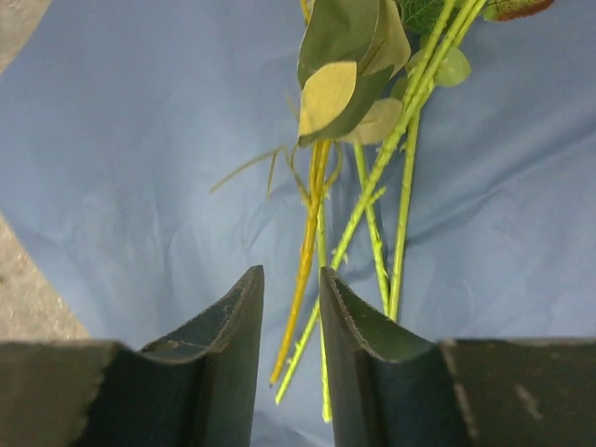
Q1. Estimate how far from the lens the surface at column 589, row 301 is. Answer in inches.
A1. Around 7.5 inches

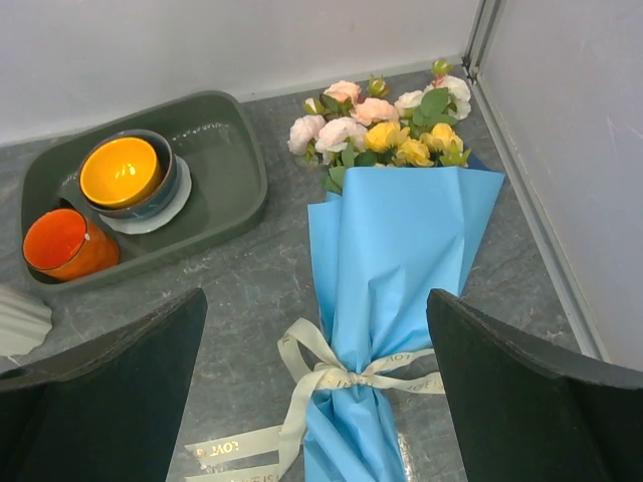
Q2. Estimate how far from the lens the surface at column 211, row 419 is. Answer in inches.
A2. Around 18.7 inches

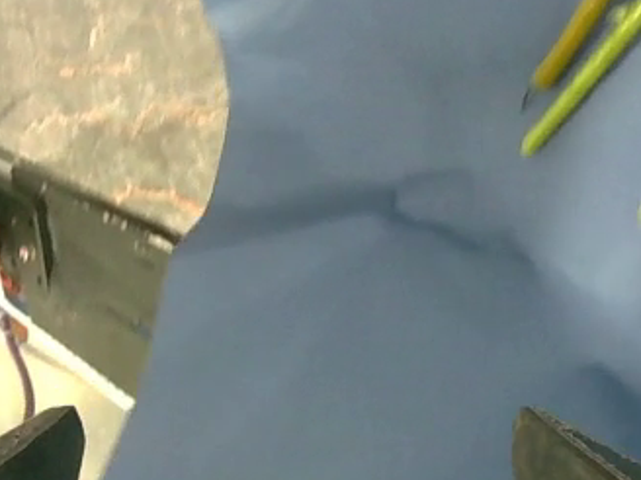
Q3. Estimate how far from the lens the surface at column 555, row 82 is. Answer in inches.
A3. Around 8.3 inches

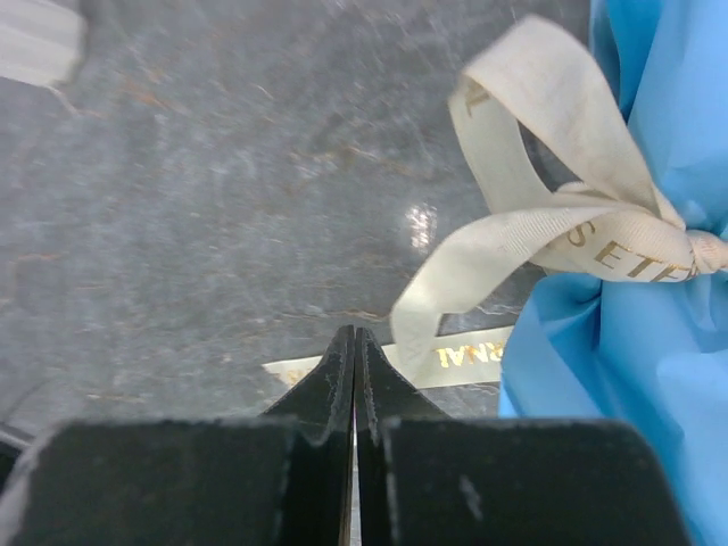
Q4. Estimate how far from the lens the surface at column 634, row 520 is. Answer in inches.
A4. Around 1.2 inches

